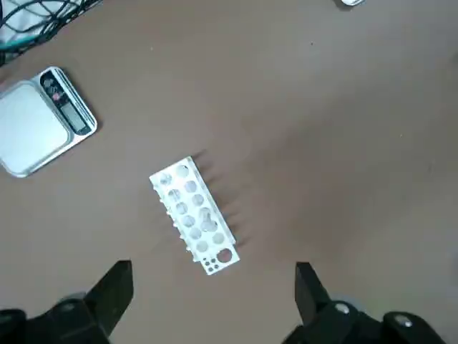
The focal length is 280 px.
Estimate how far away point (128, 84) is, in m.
0.577
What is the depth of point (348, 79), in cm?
60.6
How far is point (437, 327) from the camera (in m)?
0.701
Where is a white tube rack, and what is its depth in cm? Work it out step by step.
Location: (194, 216)
Endpoints: (169, 166), (224, 268)
Size in pixels = √((224 − 169)² + (268 − 166)²) = 116 px
Physical size ≈ 22.1 cm
Depth = focal length × physical size / size in pixels = 280 × 22.1 / 116 = 53.3 cm
